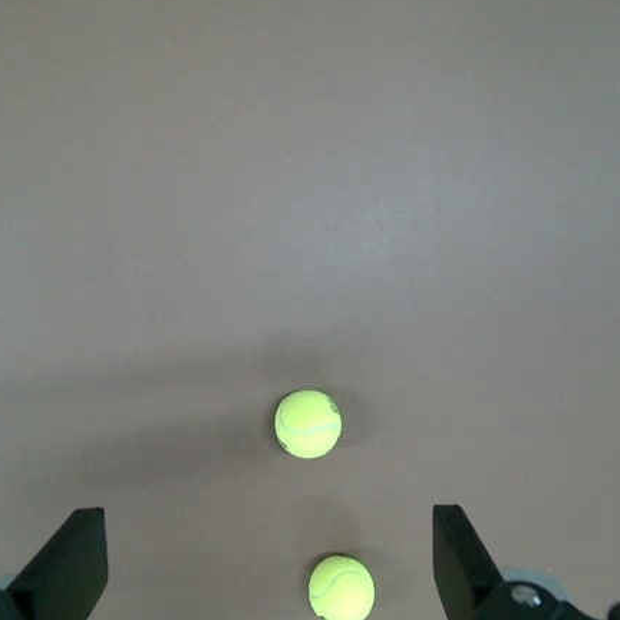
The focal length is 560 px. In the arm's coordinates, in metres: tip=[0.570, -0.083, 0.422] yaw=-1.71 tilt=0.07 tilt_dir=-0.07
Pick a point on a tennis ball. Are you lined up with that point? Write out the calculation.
Tennis ball: pixel (307, 419)
Spot straight below the gripper: (295, 352)
Error right in the picture ≈ 0.012 m
Error up in the picture ≈ -0.060 m
Picture right, in the arm's axes = (cos(yaw), sin(yaw)) = (cos(-1.71), sin(-1.71)) = (-0.139, -0.990)
Picture up, in the arm's axes = (-sin(yaw), cos(yaw)) = (0.990, -0.139)
Move = error right × picture right + error up × picture up = 0.012 × (-0.139, -0.990) + (-0.060) × (0.990, -0.139) = (-0.061, -0.004) m
New position = tip + move = (0.570, -0.083) + (-0.061, -0.004) = (0.509, -0.087) m
Length of the move = √((-0.061)² + (-0.004)²) = 0.061 m
Lined up (within 0.02 m)? 0.061 ≥ 0.02, so no
